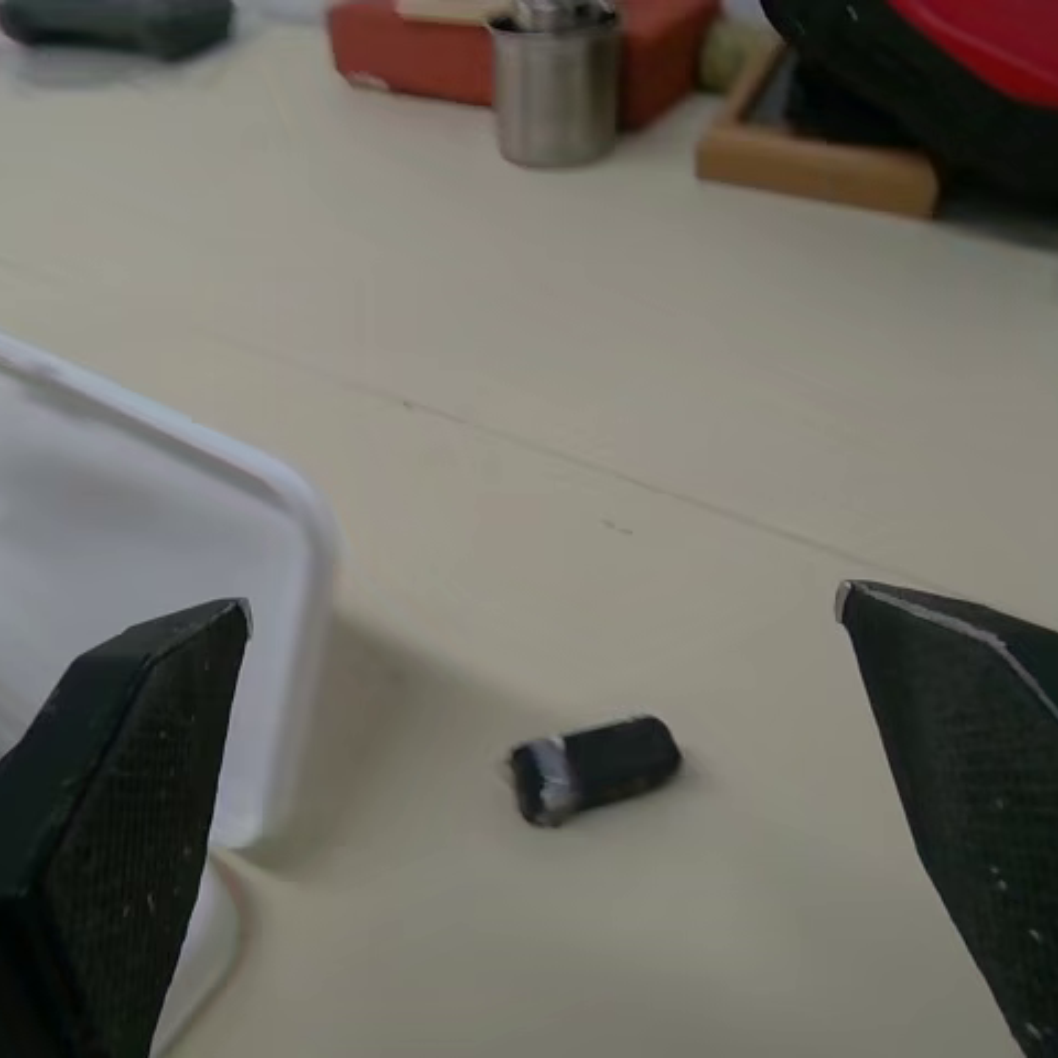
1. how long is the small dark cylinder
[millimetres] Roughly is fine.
I'd say 42 millimetres.
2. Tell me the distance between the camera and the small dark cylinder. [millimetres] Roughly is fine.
Estimated at 206 millimetres.
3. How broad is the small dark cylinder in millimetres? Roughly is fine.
Probably around 18 millimetres.
